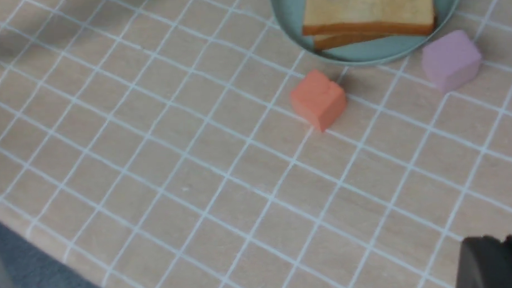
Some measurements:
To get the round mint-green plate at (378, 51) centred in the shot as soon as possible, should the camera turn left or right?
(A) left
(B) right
(B) right
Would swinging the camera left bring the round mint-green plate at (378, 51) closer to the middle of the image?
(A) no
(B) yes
(A) no
